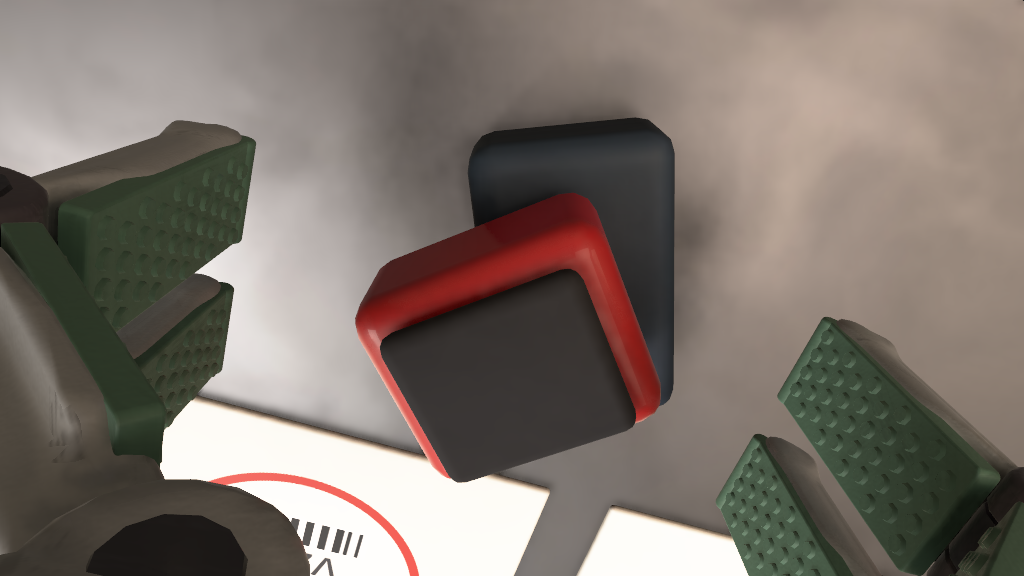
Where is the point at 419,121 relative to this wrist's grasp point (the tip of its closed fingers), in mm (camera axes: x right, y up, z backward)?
(-23, 52, -24)

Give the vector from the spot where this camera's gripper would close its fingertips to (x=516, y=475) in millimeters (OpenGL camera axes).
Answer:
(1, -48, -67)

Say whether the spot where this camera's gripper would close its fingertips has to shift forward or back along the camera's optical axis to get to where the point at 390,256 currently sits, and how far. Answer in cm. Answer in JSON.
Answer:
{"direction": "forward", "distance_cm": 3.9}

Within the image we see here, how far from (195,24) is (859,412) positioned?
0.161 m

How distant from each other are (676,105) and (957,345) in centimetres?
10.7

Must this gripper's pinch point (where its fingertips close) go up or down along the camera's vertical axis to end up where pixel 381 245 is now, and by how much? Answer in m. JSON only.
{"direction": "up", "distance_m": 0.022}

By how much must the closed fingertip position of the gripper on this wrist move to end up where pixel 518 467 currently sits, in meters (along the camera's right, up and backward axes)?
(0.001, -0.045, -0.066)

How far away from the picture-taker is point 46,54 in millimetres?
148

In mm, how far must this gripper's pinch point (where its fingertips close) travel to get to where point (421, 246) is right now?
50

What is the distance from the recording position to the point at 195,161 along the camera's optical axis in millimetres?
94

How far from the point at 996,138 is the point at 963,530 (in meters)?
0.109

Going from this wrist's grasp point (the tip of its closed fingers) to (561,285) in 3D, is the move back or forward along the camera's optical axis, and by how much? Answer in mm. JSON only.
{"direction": "back", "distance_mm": 26}

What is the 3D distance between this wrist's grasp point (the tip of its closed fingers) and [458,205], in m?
0.048

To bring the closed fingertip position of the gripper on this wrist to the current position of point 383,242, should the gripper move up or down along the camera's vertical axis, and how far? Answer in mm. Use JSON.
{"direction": "up", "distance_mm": 23}

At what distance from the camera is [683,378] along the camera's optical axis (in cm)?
18.1

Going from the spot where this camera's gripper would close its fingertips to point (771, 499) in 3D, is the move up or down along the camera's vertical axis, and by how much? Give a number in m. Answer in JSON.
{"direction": "down", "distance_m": 0.031}

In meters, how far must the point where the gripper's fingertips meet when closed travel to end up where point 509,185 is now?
0.033

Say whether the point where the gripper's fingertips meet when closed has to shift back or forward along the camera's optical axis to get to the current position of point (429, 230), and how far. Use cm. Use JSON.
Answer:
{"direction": "forward", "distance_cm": 3.6}

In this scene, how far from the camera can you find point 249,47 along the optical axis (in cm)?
14.7

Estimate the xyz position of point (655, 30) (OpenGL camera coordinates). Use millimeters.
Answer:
(33, 59, -144)
